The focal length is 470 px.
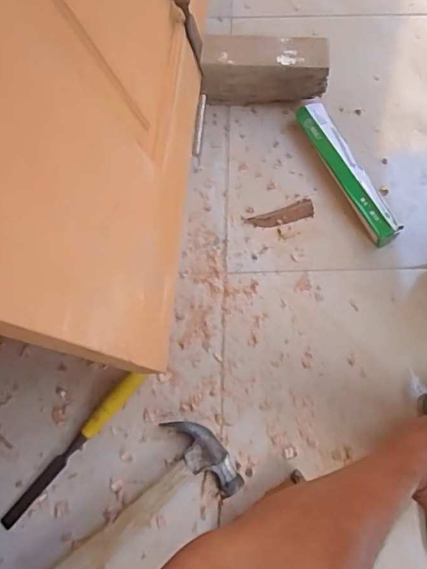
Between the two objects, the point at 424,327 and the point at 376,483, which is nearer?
the point at 376,483

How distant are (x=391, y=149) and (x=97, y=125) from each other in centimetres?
48.6

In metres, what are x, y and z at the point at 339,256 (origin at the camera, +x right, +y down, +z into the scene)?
(0.191, -0.044, 0.685)

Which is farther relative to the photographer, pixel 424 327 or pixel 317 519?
pixel 424 327

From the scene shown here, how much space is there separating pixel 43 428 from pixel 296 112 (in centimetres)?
58.0

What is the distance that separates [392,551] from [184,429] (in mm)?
286

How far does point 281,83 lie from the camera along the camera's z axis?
0.695 metres

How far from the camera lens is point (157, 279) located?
0.547m

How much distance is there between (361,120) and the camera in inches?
28.97

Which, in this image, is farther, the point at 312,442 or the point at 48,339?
the point at 312,442

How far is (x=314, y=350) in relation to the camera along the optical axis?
0.659 m

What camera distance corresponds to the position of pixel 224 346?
2.231 ft

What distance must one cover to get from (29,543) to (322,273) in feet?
1.625

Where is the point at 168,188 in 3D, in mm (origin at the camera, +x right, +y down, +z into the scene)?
(-53, -121, 581)

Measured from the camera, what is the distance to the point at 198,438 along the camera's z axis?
632mm

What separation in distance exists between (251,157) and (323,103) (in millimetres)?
157

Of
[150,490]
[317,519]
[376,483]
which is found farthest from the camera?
[150,490]

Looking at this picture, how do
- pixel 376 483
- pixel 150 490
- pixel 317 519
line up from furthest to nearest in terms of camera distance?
1. pixel 150 490
2. pixel 376 483
3. pixel 317 519

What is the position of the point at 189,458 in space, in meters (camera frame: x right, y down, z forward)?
(-0.023, 0.207, 0.627)

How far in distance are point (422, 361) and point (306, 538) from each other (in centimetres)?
35.0

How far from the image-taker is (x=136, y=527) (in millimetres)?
619

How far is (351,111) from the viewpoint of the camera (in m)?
0.741

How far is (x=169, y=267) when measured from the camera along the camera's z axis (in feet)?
1.870
